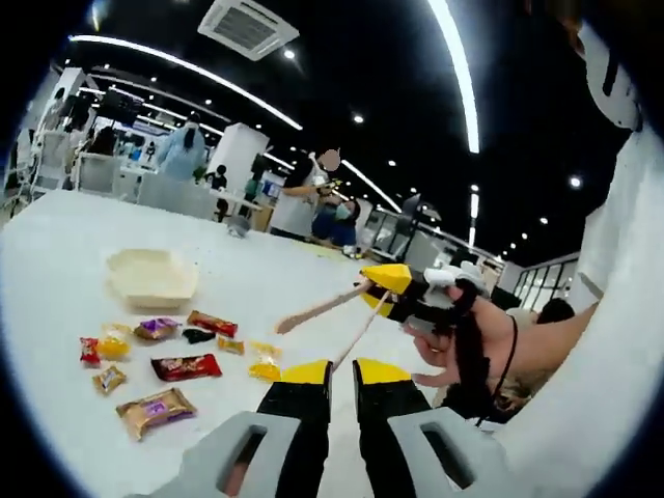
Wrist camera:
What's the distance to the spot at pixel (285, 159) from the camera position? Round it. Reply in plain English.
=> The scene depth at the spot at pixel (285, 159) is 584 centimetres.
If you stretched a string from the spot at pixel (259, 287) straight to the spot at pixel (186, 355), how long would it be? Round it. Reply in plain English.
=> The real-world distance between the spot at pixel (259, 287) and the spot at pixel (186, 355) is approximately 33 centimetres.
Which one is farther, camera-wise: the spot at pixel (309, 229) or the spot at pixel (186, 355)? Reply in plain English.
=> In terms of distance to the camera, between the spot at pixel (309, 229) and the spot at pixel (186, 355) the larger belongs to the spot at pixel (309, 229).
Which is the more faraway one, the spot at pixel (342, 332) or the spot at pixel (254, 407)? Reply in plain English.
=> Between the spot at pixel (342, 332) and the spot at pixel (254, 407), the one lying at greater depth is the spot at pixel (342, 332).
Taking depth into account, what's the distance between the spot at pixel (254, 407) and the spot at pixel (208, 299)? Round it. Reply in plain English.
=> Measured point to point, the spot at pixel (254, 407) and the spot at pixel (208, 299) are 25 centimetres apart.
